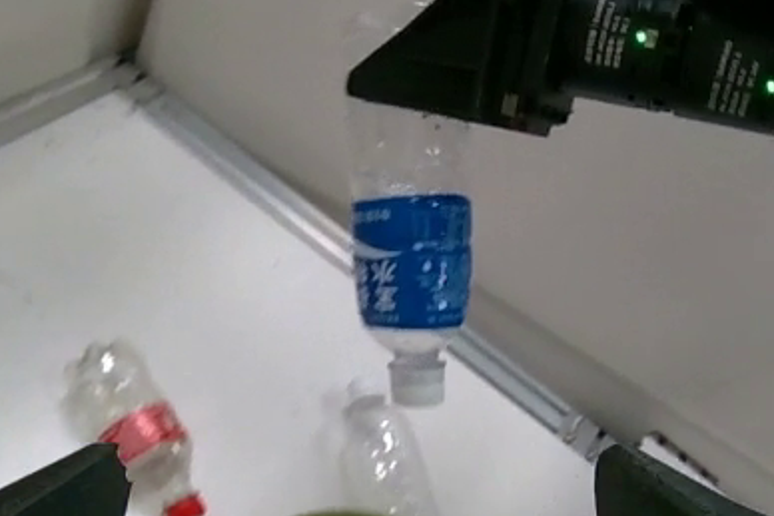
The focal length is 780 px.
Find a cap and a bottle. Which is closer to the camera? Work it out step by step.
Cap: at (415, 373), depth: about 43.8 cm
Bottle: at (118, 403), depth: about 60.5 cm
Comparison: 43.8 < 60.5
Answer: cap
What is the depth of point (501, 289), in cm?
85.7
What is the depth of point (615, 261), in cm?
77.6
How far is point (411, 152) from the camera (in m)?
0.389
